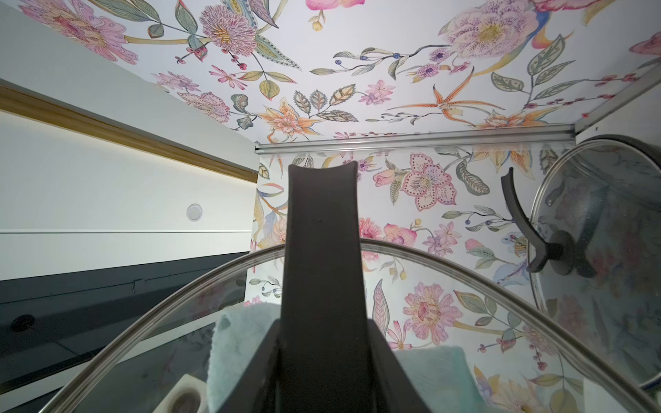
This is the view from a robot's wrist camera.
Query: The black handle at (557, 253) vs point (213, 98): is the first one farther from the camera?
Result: No.
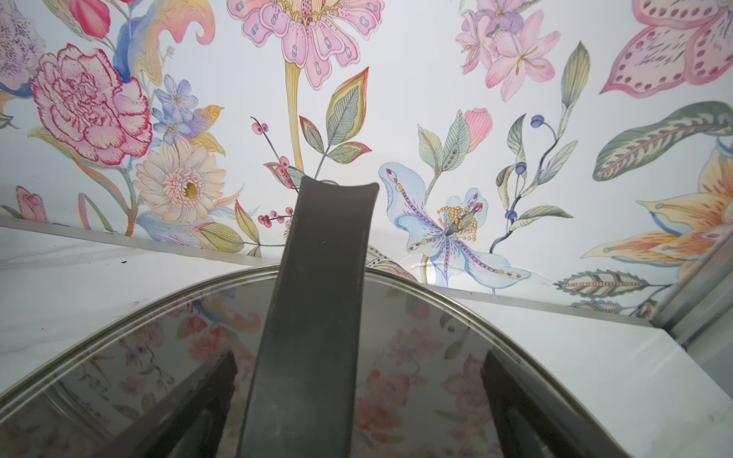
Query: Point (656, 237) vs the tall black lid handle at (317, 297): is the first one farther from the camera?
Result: Yes.
